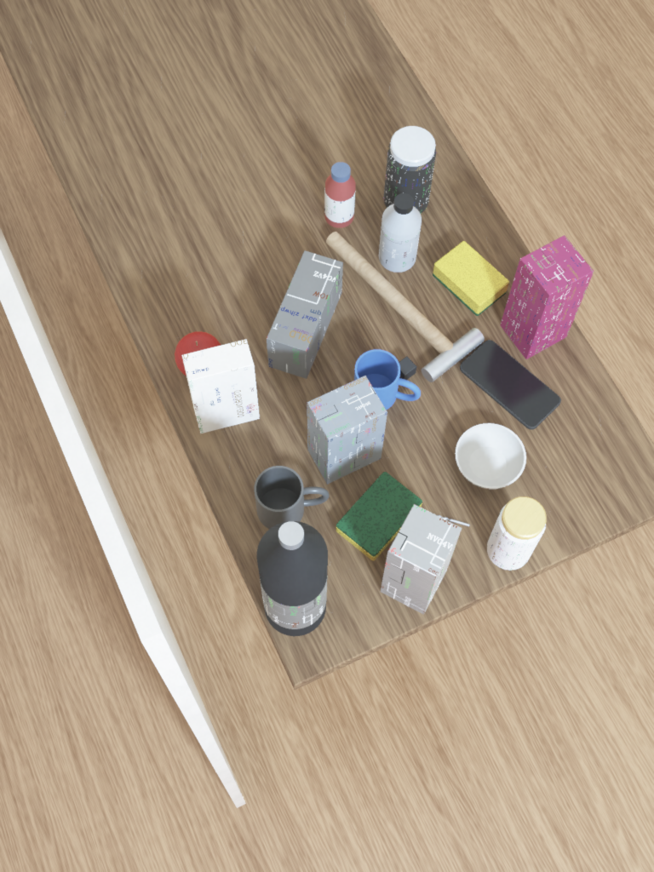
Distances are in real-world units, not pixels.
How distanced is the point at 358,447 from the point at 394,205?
383 millimetres

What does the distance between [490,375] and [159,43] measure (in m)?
0.870

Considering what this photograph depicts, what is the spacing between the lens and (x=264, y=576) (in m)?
1.384

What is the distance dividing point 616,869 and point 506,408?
1095 millimetres

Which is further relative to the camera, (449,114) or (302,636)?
(449,114)

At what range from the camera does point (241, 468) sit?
1691 millimetres

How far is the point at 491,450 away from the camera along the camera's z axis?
170.3cm

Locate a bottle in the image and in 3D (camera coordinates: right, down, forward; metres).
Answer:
[399, 234], at (0.112, -0.310, 1.739)

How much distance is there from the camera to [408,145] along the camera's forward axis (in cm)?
175.5

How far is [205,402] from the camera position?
5.329 feet

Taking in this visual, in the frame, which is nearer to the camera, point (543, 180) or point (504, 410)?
point (504, 410)

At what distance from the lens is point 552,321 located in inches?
66.57

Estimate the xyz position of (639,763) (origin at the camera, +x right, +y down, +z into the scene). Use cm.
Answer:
(64.7, 67.9, 234.2)

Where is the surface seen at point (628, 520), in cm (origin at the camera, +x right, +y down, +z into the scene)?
(44.5, 12.5, 166.3)

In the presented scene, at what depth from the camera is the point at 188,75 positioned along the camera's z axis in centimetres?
199.8

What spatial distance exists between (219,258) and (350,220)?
22.5 centimetres

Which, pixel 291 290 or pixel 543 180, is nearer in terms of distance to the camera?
pixel 291 290

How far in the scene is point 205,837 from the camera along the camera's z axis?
89.54 inches

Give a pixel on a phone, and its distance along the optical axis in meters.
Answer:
[510, 384], 1.744 meters
